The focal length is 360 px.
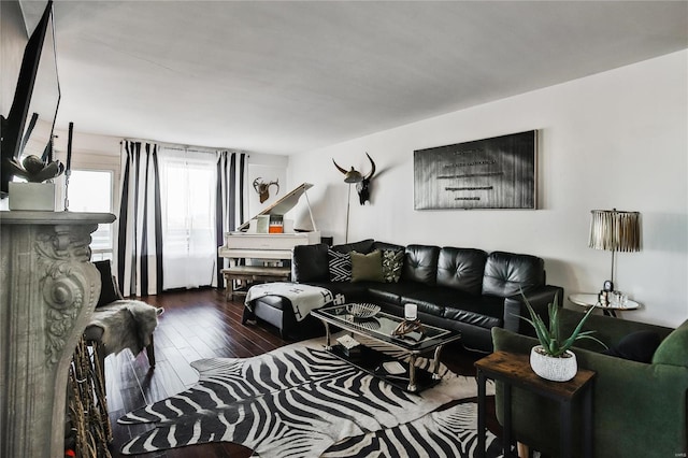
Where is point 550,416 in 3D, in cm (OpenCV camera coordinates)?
(92, 83, 160)

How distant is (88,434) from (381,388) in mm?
1742

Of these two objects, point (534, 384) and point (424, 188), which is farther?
point (424, 188)

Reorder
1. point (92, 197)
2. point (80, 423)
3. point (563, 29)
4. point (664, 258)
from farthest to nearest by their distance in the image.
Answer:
point (92, 197) → point (664, 258) → point (563, 29) → point (80, 423)

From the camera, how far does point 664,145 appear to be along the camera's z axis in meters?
2.76

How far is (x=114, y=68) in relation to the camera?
2.90 meters

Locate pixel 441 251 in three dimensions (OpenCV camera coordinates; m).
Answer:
(1.12, 0.25, 4.18)

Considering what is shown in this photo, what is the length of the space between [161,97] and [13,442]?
3230 mm

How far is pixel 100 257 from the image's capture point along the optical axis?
5.46 m

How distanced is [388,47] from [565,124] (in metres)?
1.89

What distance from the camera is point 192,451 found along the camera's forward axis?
1.96 m

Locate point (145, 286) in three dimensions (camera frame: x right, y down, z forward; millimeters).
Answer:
(-3136, 909, 5730)

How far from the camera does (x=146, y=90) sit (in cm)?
344

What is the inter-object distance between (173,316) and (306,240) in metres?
2.06

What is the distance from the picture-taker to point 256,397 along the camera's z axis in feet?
8.28

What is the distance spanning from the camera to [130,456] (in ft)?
6.31

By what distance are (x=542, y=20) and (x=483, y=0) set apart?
50 centimetres

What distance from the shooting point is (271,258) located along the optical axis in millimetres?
5367

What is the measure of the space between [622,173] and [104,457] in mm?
4020

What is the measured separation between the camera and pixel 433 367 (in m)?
2.82

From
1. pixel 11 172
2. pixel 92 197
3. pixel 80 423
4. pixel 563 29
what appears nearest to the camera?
pixel 11 172

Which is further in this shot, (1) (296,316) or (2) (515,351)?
(1) (296,316)

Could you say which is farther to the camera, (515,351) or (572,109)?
(572,109)
